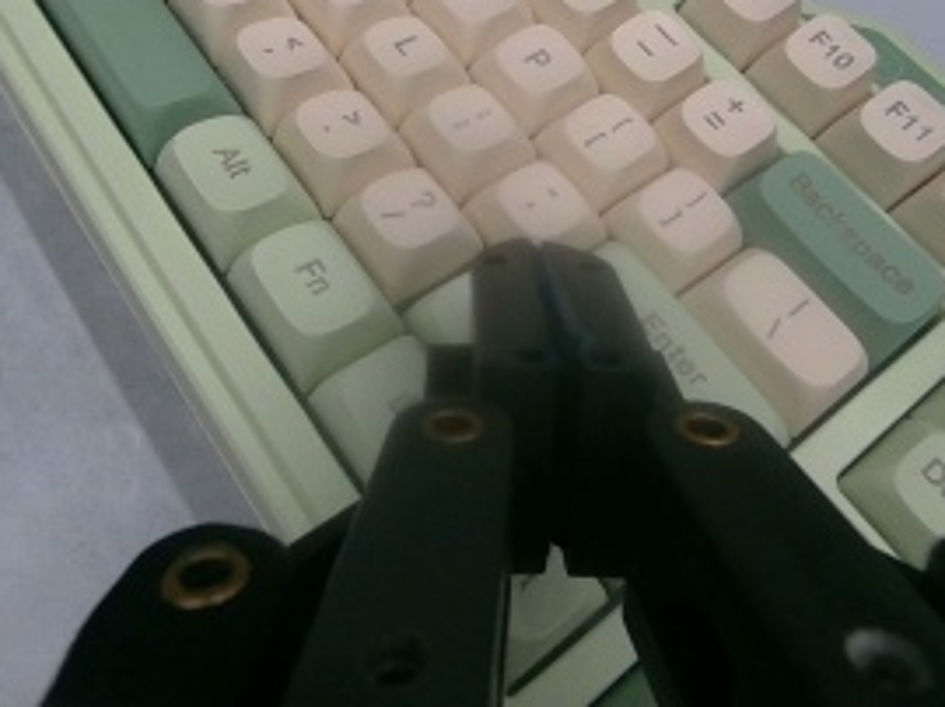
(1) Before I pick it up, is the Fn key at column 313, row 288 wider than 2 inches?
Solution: no
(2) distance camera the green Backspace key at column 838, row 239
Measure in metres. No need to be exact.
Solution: 0.12 metres
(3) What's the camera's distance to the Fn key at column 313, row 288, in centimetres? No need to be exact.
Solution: 11 centimetres
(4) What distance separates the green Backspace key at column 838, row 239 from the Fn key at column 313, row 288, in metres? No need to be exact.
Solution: 0.08 metres
